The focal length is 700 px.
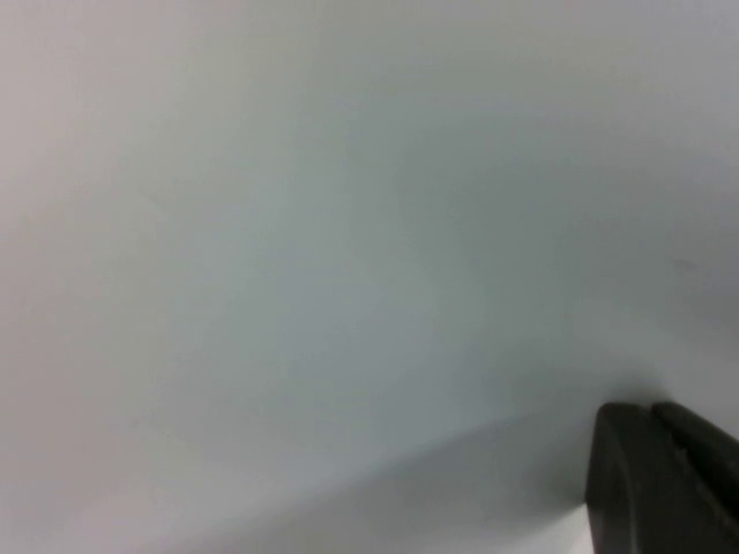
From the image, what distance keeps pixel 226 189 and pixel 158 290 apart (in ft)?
0.063

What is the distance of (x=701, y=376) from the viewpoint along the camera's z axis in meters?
0.121

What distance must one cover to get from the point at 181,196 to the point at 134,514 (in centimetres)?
4.9

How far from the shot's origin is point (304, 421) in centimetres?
11.7

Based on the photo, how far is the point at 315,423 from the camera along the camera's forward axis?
0.386 ft

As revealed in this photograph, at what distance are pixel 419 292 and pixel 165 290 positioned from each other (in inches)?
1.63

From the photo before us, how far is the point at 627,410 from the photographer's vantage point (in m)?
0.111

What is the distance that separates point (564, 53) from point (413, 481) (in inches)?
2.96

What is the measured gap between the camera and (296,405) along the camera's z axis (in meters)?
0.116

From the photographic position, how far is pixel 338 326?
11.7 cm

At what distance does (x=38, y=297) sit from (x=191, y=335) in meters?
0.022

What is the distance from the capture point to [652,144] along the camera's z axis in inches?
4.58

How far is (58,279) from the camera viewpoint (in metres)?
0.102

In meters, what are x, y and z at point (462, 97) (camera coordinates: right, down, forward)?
(0.015, -0.030, 0.110)

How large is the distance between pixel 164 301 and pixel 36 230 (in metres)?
0.021

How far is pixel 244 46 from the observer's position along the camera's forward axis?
109mm

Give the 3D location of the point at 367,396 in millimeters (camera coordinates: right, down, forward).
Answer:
(0, 19, 119)

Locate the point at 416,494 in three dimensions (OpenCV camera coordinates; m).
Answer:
(0.009, 0.036, 0.122)
